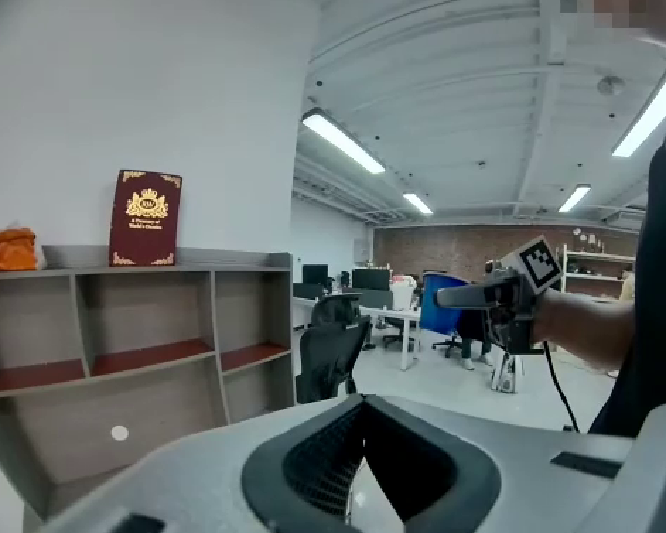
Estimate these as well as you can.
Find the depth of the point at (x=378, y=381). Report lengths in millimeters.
2265 mm
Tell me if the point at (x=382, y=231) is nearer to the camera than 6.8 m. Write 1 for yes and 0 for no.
1
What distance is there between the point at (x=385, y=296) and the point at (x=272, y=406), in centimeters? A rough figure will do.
215 cm
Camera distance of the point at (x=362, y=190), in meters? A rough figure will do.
4.02 m
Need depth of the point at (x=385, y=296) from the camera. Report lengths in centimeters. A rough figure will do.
269 cm
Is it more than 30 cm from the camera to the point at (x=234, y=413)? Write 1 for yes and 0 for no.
1
